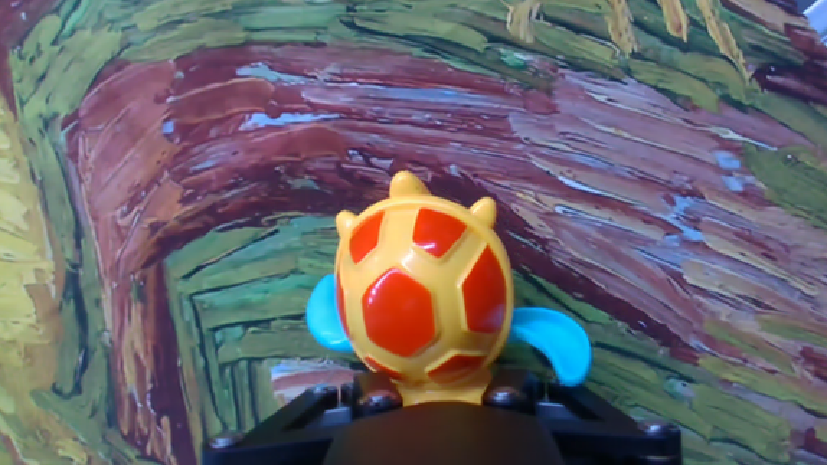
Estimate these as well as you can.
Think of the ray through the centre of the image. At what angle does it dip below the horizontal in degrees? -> 85
